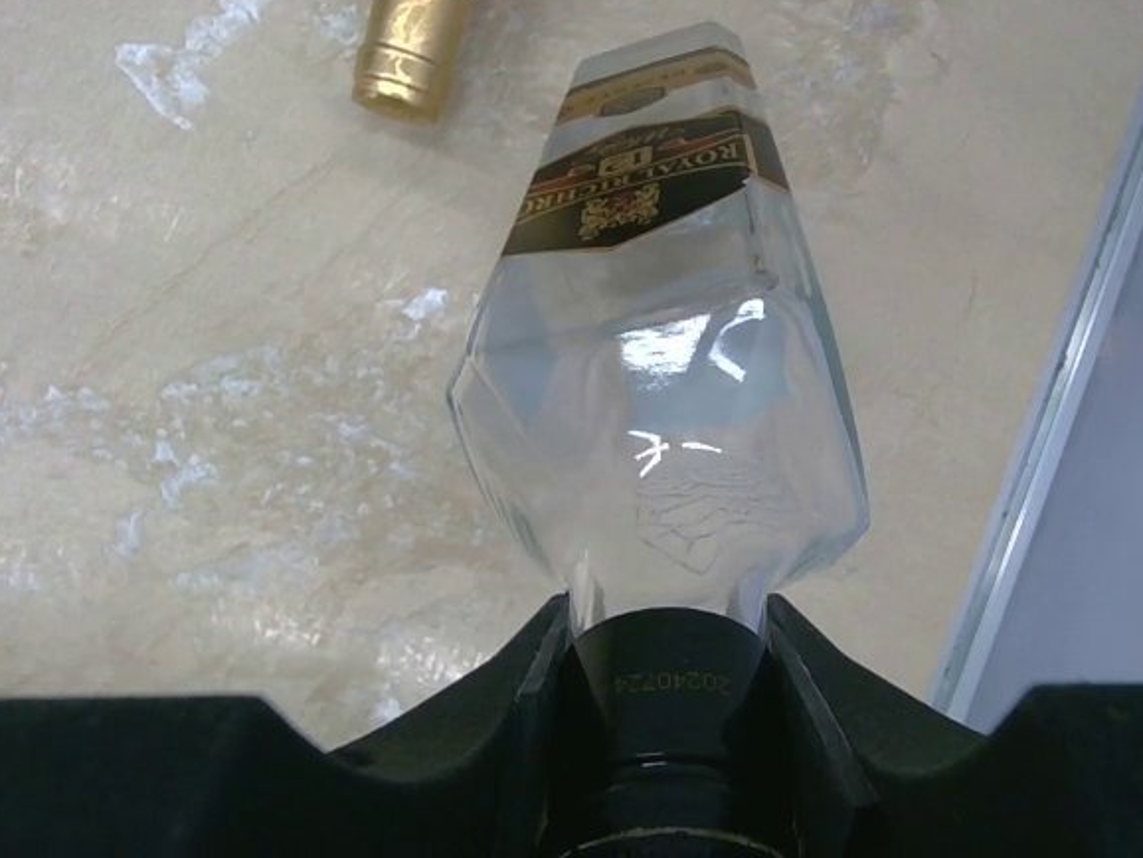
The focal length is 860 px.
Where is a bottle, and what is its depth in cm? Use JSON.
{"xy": [647, 398], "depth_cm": 13.3}
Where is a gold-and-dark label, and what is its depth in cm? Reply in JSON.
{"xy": [629, 184], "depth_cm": 17.3}
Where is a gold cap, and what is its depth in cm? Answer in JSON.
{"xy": [408, 58], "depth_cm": 26.0}
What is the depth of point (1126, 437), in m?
0.37
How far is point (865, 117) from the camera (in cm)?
34.7
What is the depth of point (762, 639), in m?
0.11
